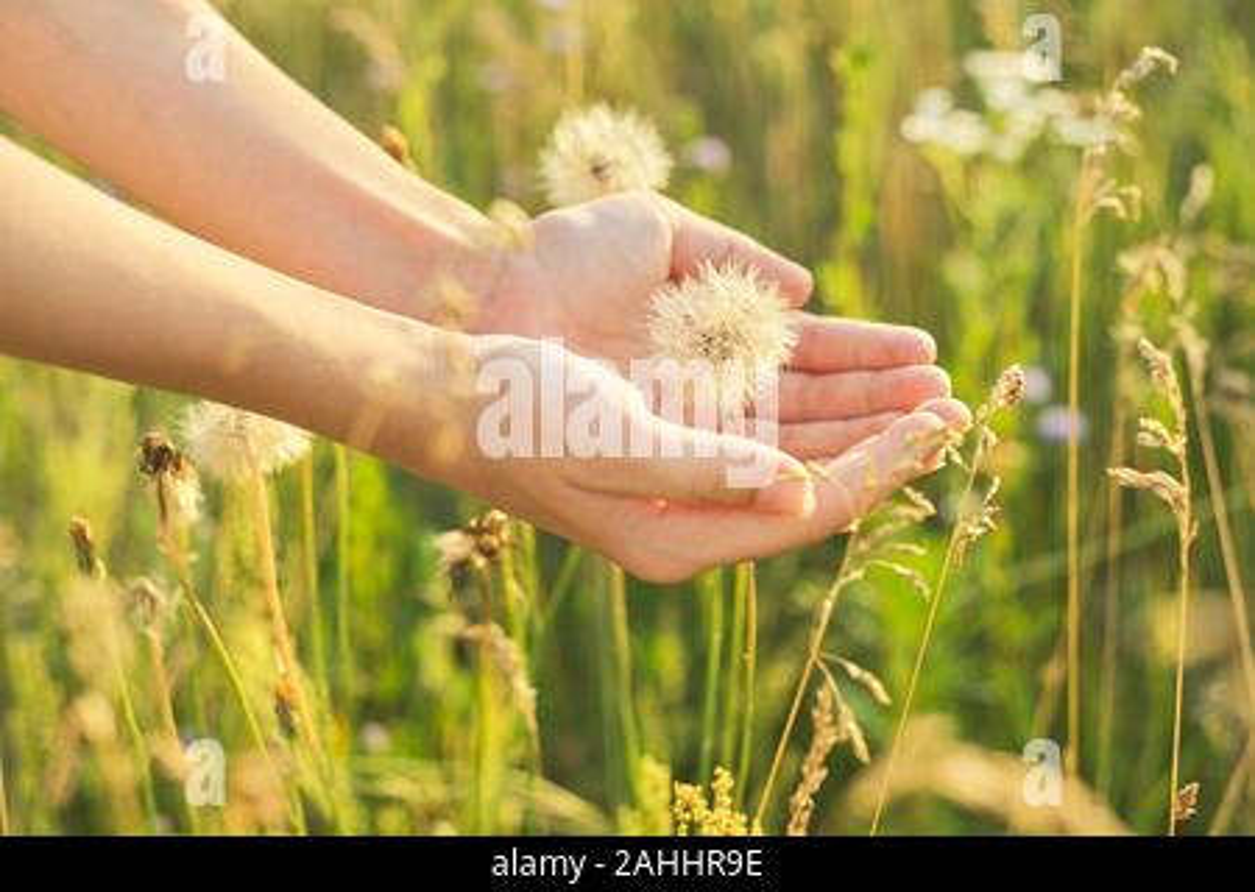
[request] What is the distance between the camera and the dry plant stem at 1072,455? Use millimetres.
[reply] 1050 millimetres or so.
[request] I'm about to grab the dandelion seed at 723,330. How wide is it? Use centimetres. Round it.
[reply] Best guess: 5 centimetres.
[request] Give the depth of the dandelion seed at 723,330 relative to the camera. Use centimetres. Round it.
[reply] About 102 centimetres.
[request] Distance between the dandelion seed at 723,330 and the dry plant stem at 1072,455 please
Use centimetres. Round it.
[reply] They're about 14 centimetres apart.
